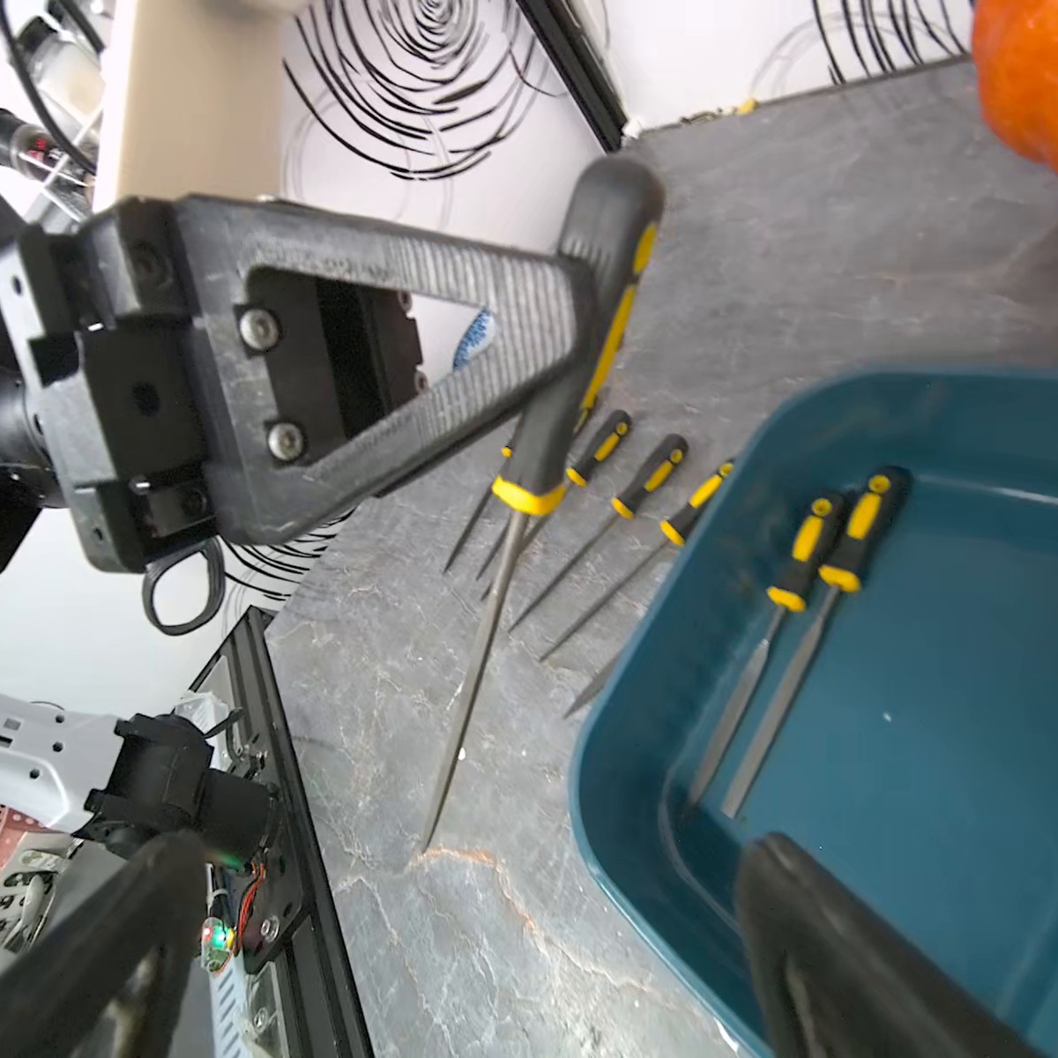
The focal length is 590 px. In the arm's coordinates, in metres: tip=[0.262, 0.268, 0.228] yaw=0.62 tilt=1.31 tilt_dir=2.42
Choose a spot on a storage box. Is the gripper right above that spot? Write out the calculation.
Storage box: pixel (1015, 734)
Spot straight below the gripper: (870, 1014)
Error right in the picture ≈ 0.082 m
Error up in the picture ≈ 0.073 m
Picture right, in the arm's axes = (cos(yaw), sin(yaw)) = (cos(0.62), sin(0.62)) = (0.814, 0.581)
Picture up, in the arm's axes = (-sin(yaw), cos(yaw)) = (-0.581, 0.814)
Move = error right × picture right + error up × picture up = 0.082 × (0.814, 0.581) + 0.073 × (-0.581, 0.814) = (0.024, 0.107) m
New position = tip + move = (0.262, 0.268) + (0.024, 0.107) = (0.286, 0.375) m
Distance to move = √(0.024² + 0.107²) = 0.110 m
Lined up (within 0.02 m)? 0.110 ≥ 0.02, so no
